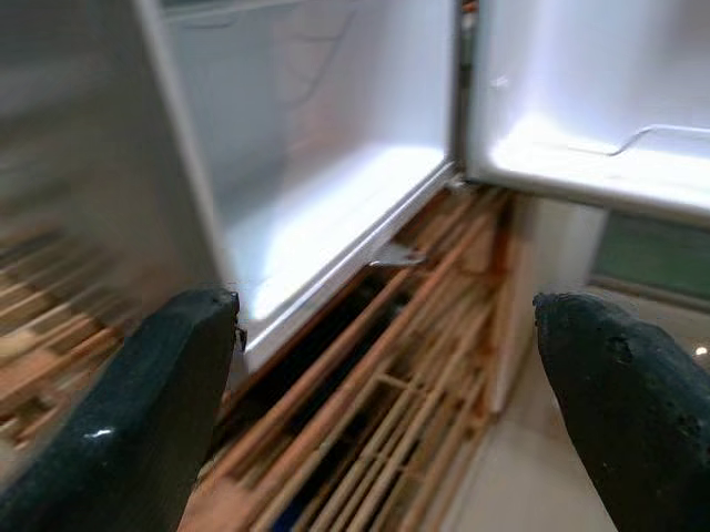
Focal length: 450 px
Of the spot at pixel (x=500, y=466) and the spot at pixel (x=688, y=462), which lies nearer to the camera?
The spot at pixel (x=688, y=462)

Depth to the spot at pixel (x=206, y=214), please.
22.5cm

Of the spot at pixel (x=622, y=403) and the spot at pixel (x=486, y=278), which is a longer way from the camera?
The spot at pixel (x=486, y=278)

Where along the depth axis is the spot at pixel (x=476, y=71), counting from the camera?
44.9cm

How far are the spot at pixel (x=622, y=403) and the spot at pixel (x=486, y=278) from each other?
66.8cm

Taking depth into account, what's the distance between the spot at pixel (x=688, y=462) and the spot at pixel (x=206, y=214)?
20.9cm

